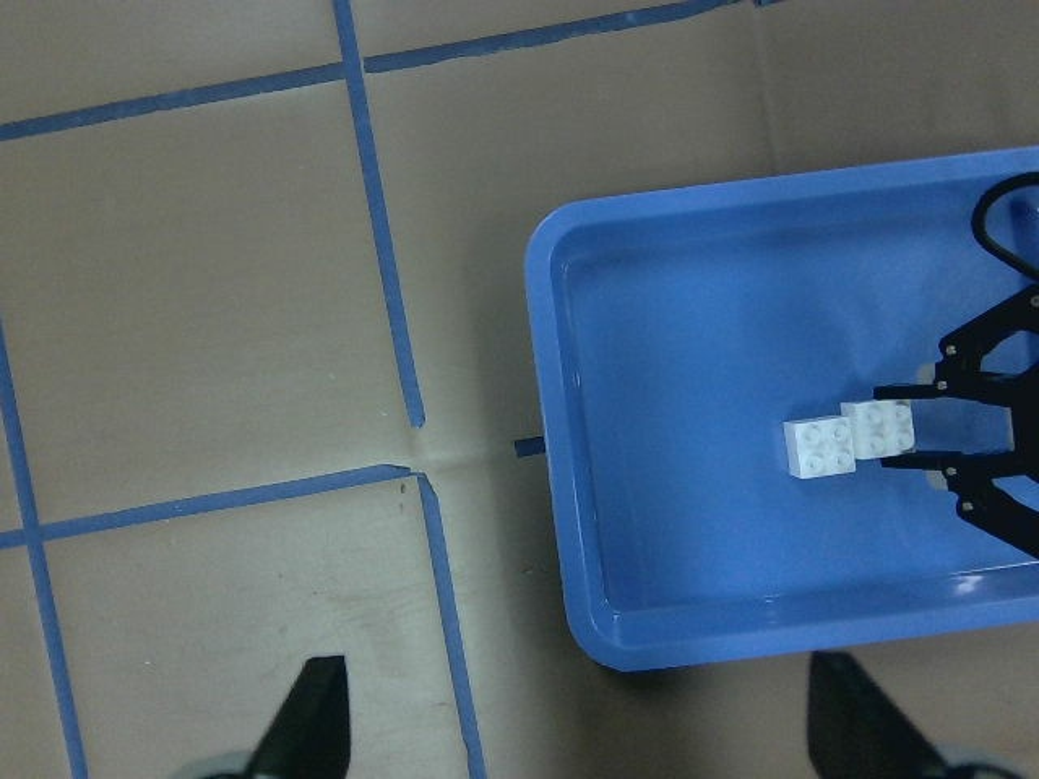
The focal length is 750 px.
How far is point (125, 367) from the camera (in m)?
0.451
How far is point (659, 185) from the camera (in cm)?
44.8
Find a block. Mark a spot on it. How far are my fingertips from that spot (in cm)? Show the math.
Where the fingertips would meet: at (581, 661), depth ≈ 16.0 cm
Block: at (820, 450), depth ≈ 43.1 cm
Ahead = object depth - fingertip depth = 43.1 - 16.0 = 27.1 cm
Right of the fingertips ≈ 15.7 cm
Down from the fingertips ≈ -2.3 cm
Straight-line distance = sqrt(ahead^2 + right^2 + down^2) = sqrt(27.1^2 + 15.7^2 + (-2.3)^2) = 31.4 cm
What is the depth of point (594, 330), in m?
0.449
